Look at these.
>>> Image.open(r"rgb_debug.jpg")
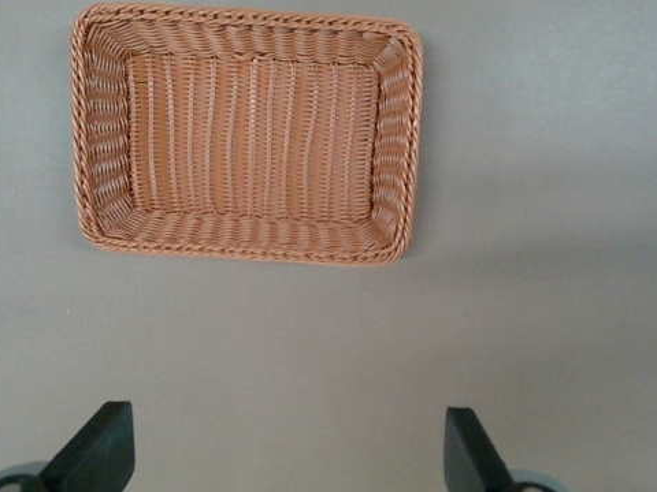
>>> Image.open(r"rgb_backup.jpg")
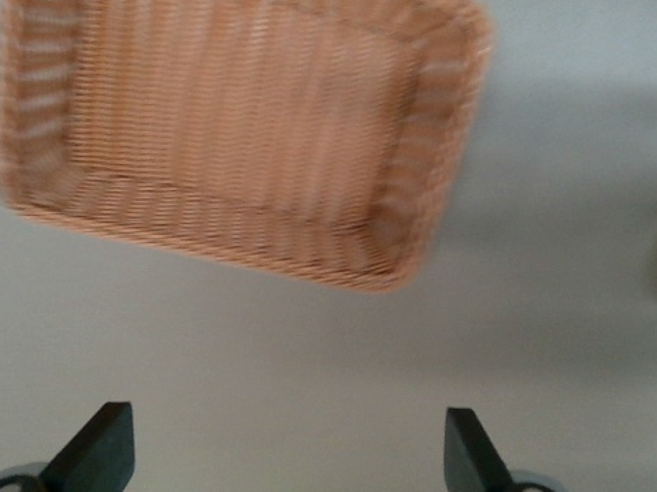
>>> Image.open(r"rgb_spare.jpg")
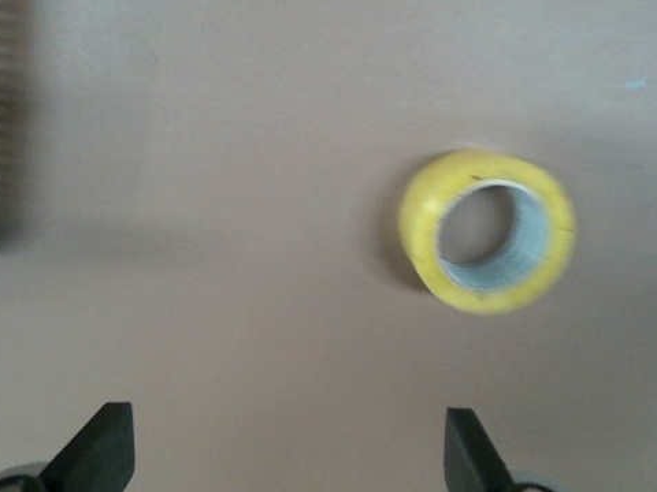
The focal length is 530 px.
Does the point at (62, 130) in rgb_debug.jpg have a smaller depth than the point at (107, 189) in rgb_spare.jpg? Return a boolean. false
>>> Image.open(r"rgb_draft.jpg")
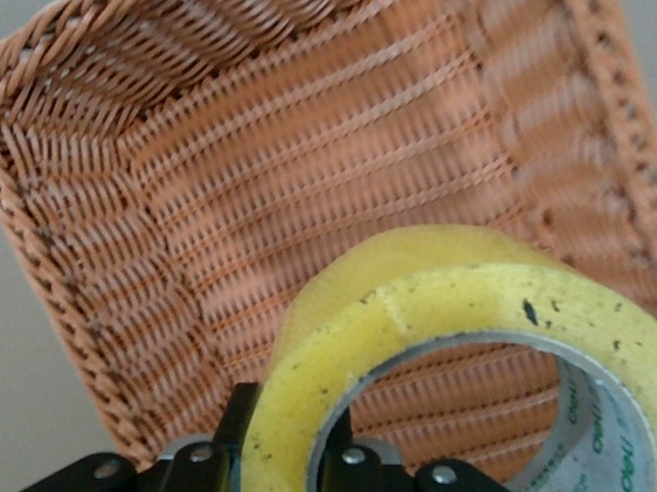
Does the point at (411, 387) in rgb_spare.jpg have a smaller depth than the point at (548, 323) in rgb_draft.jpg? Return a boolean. false
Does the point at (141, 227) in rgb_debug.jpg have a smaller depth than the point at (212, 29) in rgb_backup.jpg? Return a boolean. false
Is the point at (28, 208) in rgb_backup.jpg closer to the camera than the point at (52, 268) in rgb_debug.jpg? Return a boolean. true
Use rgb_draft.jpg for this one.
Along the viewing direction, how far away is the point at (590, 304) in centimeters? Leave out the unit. 11.0
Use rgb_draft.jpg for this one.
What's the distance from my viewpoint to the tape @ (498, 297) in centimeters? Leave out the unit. 11.0
